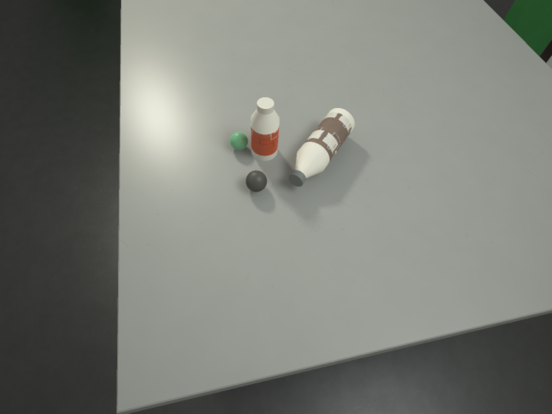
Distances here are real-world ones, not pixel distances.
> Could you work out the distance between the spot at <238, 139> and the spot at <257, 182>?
approx. 112 mm
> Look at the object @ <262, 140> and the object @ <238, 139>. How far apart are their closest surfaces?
approx. 7 mm
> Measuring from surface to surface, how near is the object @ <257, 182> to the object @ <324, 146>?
approx. 40 mm
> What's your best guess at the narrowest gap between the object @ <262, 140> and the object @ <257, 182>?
approx. 48 mm
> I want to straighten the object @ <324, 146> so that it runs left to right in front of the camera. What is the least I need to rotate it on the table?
approx. 58 degrees
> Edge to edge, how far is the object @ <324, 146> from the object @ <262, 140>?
approx. 44 mm
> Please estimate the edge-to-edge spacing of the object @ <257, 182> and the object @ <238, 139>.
approx. 70 mm
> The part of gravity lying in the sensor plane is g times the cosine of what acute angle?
approx. 57 degrees
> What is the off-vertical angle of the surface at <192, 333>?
approx. 90 degrees
